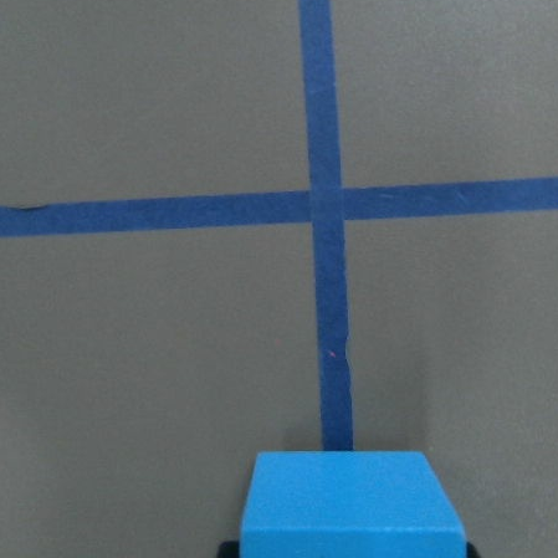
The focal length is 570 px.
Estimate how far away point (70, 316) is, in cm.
18.6
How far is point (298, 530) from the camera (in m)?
0.13
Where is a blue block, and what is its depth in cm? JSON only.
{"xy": [316, 505], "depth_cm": 13.6}
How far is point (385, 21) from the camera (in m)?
0.18
